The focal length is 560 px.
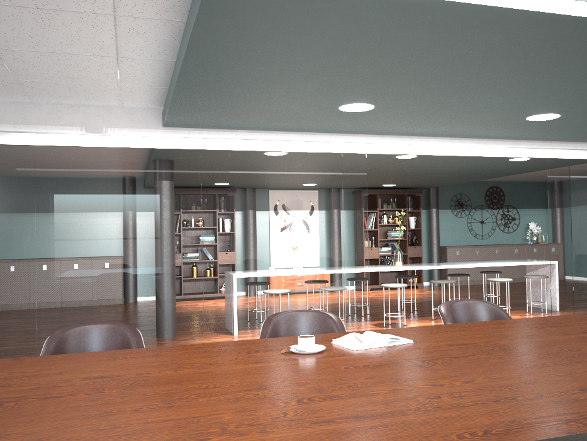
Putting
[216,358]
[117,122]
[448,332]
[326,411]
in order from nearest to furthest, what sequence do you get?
[326,411], [216,358], [448,332], [117,122]

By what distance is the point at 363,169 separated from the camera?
5122 millimetres

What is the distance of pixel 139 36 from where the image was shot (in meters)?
2.90

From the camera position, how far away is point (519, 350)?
6.77 ft

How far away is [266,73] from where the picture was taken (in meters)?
3.04

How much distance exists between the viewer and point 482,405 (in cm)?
143

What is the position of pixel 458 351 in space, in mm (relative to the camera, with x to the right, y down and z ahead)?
(620, 489, 2078)

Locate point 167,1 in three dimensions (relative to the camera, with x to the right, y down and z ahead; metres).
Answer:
(-0.56, -0.96, 2.47)

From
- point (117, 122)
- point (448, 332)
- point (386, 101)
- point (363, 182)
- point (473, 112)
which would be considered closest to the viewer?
point (448, 332)

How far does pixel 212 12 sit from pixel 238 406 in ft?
4.92

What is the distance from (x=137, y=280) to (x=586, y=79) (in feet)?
11.5

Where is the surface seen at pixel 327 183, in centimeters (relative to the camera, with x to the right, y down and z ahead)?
(31, -33, 501)

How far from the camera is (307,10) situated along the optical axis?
7.18 feet

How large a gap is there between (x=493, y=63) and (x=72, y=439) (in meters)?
2.62

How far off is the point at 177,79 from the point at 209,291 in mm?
2086

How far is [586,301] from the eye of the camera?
5783 mm

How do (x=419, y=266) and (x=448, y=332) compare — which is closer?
(x=448, y=332)

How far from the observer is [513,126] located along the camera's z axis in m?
4.73

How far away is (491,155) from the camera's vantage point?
18.0ft

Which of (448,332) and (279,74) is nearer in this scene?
(448,332)

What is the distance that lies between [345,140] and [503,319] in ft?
7.85

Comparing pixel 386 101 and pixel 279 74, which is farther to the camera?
pixel 386 101

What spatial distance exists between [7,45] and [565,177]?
5175 mm
